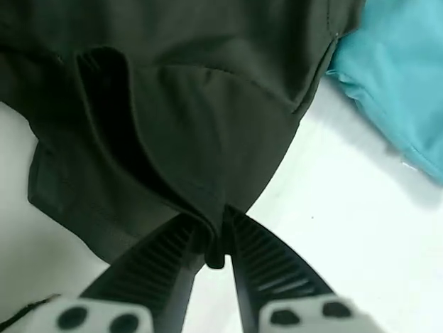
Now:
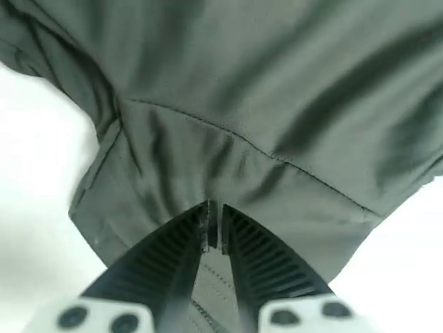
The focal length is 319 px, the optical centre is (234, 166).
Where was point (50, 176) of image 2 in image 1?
out of view
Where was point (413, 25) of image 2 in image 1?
out of view
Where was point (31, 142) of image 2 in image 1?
out of view
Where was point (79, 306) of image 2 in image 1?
on the gripper
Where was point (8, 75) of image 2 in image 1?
out of view
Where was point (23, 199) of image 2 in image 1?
out of view
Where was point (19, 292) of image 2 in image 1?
out of view
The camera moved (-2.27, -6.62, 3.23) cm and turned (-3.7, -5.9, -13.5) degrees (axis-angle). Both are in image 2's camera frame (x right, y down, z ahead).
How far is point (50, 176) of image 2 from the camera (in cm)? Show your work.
Match in image 1: out of view, so can't triangulate
Depth ≈ 14.9 cm
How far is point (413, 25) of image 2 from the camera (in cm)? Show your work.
Match in image 1: out of view, so can't triangulate
Depth ≈ 14.4 cm
